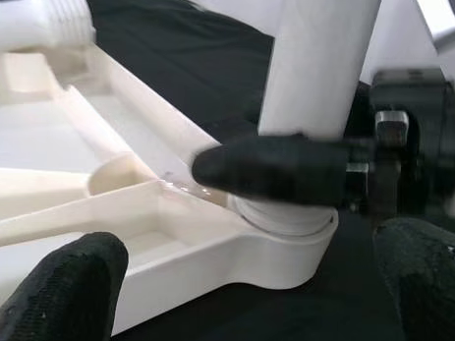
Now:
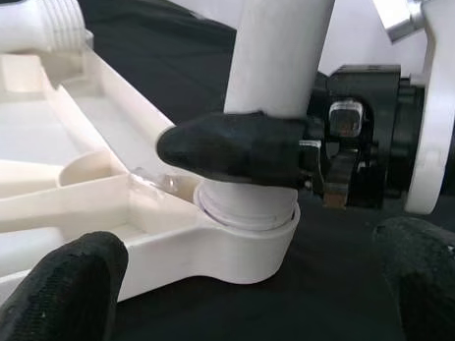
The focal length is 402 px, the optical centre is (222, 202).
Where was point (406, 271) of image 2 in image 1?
on the gripper
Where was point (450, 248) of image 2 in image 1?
on the gripper
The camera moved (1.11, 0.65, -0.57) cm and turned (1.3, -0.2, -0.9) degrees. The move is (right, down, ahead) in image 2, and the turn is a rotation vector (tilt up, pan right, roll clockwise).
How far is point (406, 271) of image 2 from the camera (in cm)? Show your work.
Match in image 1: it moves with the camera, so can't triangulate
Estimated depth ≈ 8.3 cm
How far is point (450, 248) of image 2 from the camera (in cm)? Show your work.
Match in image 1: it moves with the camera, so can't triangulate
Estimated depth ≈ 7.5 cm
